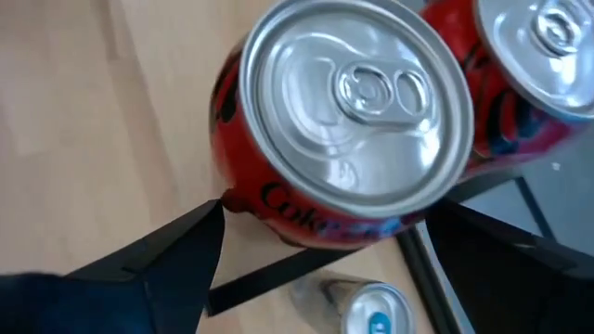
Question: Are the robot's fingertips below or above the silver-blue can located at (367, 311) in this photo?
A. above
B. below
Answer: A

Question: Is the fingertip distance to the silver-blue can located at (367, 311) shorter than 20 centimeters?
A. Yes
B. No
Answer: A

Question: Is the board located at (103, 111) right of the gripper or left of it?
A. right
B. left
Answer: B

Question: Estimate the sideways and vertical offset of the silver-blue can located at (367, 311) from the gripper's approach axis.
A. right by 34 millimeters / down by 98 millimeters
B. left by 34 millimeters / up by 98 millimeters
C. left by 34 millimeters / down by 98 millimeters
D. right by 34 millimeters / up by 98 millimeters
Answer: A

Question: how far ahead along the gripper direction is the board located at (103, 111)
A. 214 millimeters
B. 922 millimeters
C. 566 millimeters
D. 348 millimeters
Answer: A

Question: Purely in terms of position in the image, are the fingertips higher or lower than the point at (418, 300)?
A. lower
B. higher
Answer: B

